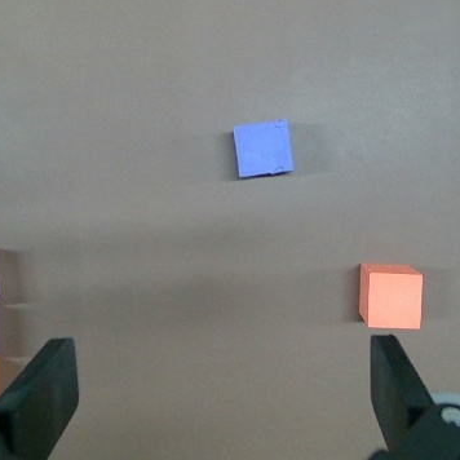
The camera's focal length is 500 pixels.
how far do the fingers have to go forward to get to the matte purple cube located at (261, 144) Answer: 40.9 cm
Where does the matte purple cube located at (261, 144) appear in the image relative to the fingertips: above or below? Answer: above
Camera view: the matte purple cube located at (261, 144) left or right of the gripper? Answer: right
